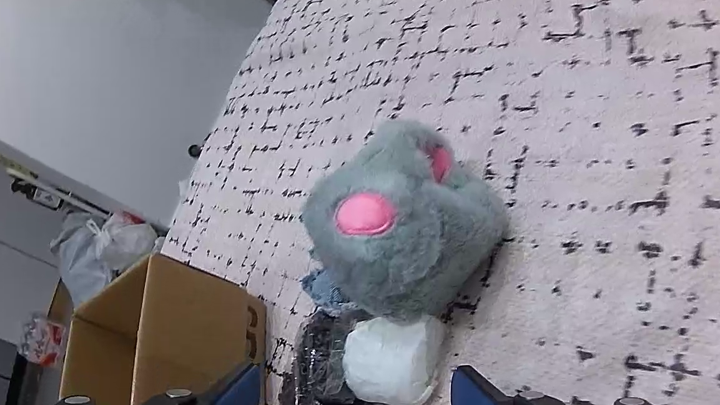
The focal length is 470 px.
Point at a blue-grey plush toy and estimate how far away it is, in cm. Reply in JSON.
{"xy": [400, 224], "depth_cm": 16.6}
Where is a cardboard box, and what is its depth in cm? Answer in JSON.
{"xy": [168, 322], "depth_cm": 25.5}
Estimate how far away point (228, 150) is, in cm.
44.8
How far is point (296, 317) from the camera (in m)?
0.309
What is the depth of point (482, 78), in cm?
26.0
